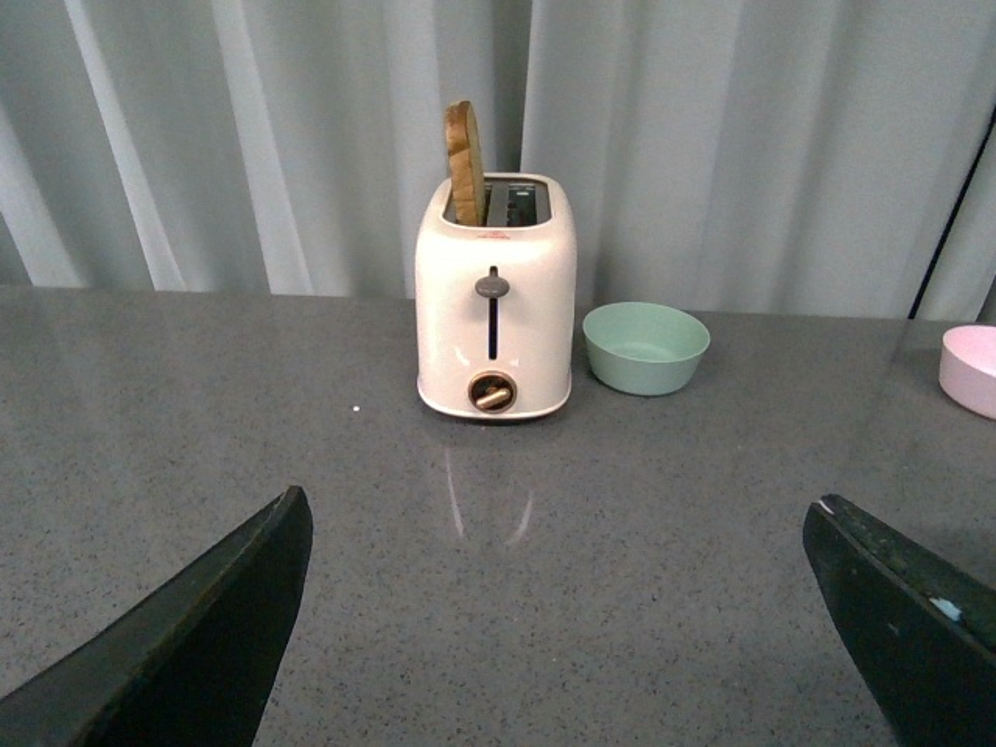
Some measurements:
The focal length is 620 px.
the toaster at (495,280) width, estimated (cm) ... 12.1
